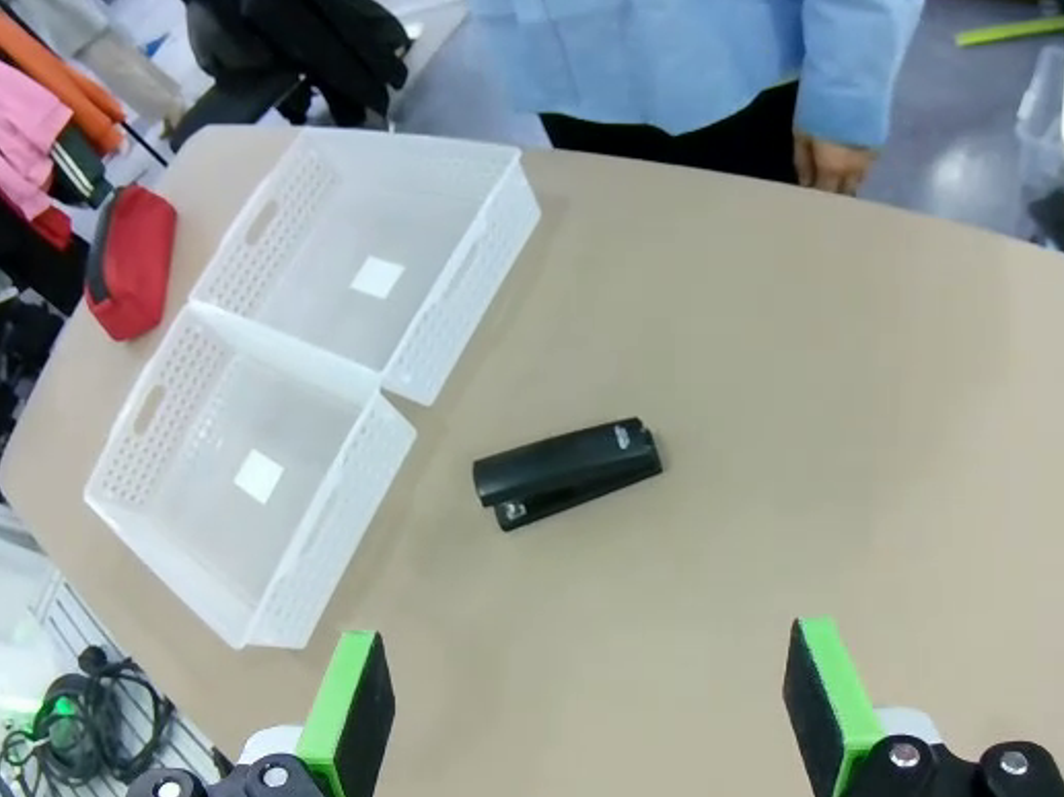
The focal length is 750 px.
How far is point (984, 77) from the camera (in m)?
1.588
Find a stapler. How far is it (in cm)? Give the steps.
Pixel: (564, 474)
Edges: (480, 499), (654, 442)
Size in the image = sqrt((654 - 480)^2 + (499 - 442)^2) = 183 px
Actual size ≈ 11.5 cm
Distance from the camera = focal length * actual size / size in the image = 750 * 11.5 / 183 = 47.1 cm
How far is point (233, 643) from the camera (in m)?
0.463
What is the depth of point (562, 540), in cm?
49.5
